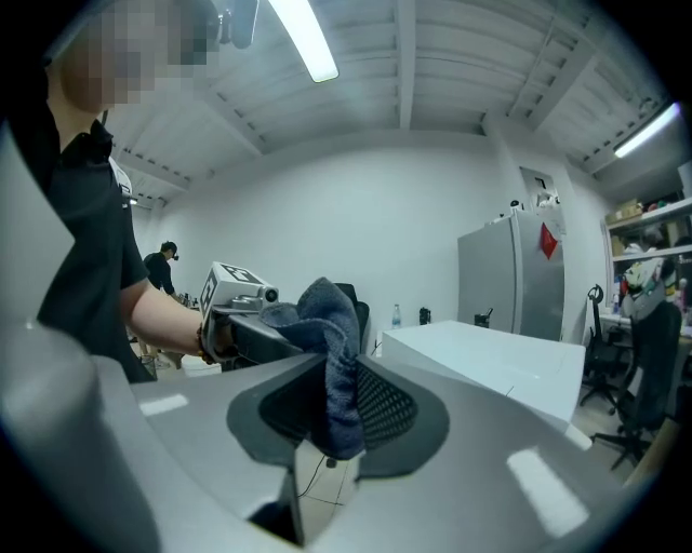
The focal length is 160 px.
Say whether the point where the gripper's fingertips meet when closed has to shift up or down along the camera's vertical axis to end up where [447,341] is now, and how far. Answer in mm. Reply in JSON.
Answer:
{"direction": "down", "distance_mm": 116}

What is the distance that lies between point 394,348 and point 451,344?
145 millimetres

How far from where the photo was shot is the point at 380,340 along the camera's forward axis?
3.427 ft

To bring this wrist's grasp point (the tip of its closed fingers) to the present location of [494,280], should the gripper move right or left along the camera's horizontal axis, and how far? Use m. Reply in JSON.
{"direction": "right", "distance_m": 0.845}

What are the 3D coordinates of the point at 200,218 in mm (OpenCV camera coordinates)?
(-2147, -838, 1888)

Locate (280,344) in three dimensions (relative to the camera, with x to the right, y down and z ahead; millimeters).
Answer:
(-52, 56, 121)

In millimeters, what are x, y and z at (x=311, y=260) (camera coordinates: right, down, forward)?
(-297, -127, 1451)

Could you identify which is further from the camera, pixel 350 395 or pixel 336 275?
pixel 336 275

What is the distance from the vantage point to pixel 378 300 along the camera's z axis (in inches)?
51.44

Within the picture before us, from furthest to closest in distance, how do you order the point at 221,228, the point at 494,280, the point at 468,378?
the point at 221,228
the point at 494,280
the point at 468,378

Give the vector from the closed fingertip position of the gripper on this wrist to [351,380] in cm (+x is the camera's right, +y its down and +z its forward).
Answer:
(1.2, 1.5, -1.2)

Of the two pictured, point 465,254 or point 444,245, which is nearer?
point 465,254

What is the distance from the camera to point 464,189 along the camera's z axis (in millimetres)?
1167

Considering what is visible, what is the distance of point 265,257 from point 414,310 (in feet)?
4.87

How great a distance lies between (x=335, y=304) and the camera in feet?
0.35

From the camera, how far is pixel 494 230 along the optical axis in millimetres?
708

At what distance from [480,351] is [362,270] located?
1.10 m

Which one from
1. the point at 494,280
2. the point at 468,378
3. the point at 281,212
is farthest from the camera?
the point at 281,212

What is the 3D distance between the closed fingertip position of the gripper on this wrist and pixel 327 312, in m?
0.03

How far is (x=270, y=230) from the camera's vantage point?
5.139ft

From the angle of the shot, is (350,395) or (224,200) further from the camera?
(224,200)

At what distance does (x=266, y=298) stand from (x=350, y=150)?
1771 mm

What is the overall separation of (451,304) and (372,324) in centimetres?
67.0

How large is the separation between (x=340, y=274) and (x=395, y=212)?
0.71m

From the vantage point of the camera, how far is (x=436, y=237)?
4.005 ft

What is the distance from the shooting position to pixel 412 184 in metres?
1.27

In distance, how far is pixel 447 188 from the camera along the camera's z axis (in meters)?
1.20
